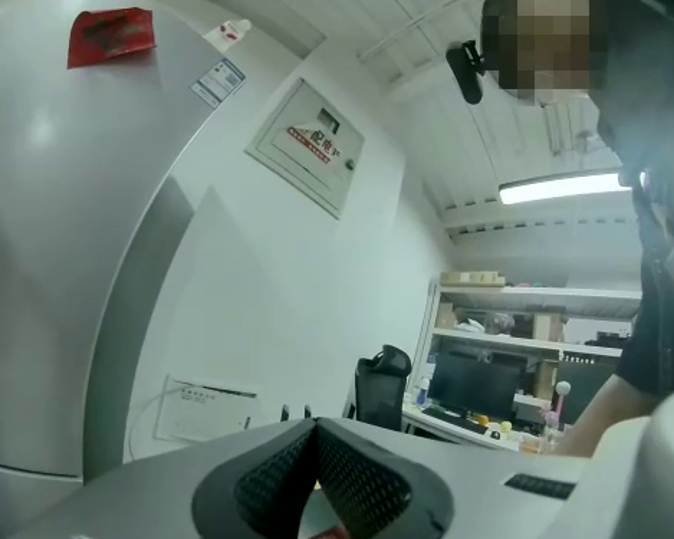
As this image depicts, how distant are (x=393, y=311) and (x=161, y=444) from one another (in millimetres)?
1600

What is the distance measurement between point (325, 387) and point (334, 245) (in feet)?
2.11

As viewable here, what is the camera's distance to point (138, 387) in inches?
16.10

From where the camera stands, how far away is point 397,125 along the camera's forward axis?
149.3 centimetres

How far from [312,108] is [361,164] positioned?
0.37 m

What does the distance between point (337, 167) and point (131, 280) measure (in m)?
0.94

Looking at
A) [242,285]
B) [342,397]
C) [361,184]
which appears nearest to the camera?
[242,285]

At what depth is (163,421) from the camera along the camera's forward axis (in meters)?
0.43

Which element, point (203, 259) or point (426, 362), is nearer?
point (203, 259)

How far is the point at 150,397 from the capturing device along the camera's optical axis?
425mm

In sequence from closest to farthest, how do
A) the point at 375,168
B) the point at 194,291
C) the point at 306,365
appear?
the point at 194,291 → the point at 306,365 → the point at 375,168

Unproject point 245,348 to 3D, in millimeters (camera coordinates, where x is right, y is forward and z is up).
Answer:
(-310, 653, -261)

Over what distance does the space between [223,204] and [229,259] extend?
181 mm

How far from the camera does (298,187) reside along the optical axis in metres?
0.85

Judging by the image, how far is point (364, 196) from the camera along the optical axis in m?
1.14

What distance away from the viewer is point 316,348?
0.86 metres

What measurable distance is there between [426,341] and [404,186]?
4.747ft

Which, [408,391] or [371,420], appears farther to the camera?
[408,391]

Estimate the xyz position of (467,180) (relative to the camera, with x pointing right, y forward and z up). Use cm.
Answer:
(135.2, 207.9, 95.9)

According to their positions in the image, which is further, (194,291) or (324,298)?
(324,298)

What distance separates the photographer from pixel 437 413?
4.160 ft

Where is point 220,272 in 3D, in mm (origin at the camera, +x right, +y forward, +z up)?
(-363, 626, 0)

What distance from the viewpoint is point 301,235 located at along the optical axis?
2.782 feet
